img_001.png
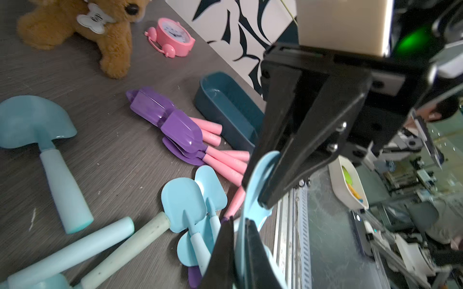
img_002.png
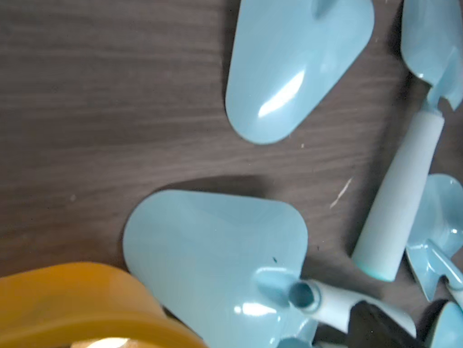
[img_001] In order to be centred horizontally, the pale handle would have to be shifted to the right.
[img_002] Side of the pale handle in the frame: right.
